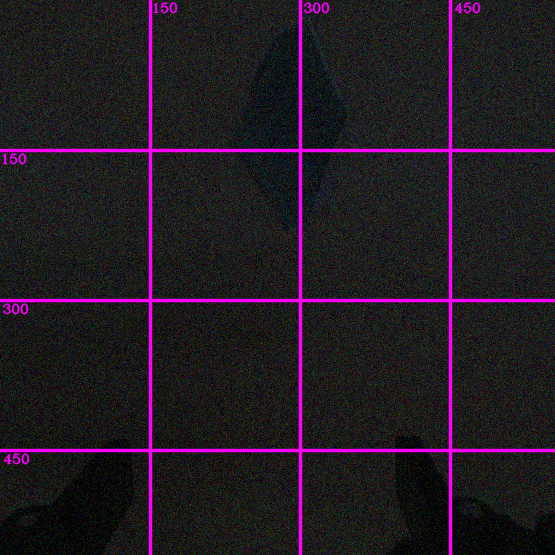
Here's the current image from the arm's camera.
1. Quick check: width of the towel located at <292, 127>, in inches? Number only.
6.1
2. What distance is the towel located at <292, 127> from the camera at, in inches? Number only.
22.5
